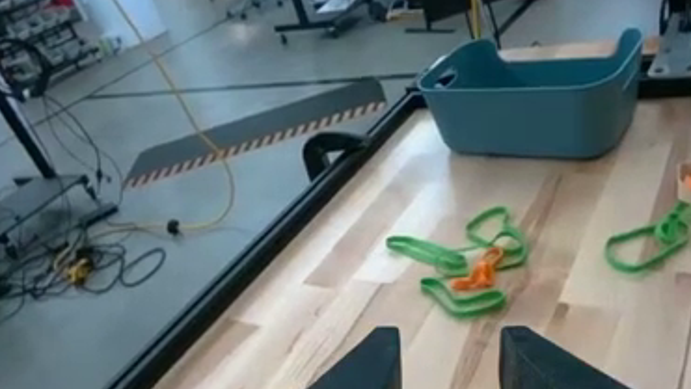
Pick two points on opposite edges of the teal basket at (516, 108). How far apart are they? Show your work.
Real size: about 19.5 cm
Opposite edges: (428, 105), (636, 92)
Size in the image = sqrt((636 - 428)^2 + (105 - 92)^2) = 208 px
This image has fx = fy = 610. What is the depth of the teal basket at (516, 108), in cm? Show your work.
Depth = focal length * real size / size in the image = 610 * 19.5 / 208 = 57.2 cm
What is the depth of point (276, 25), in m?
5.105
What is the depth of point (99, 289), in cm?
238.3
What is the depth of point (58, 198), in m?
2.998
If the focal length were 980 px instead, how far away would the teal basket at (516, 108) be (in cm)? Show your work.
Depth = focal length * real size / size in the image = 980 * 19.5 / 208 = 91.9 cm
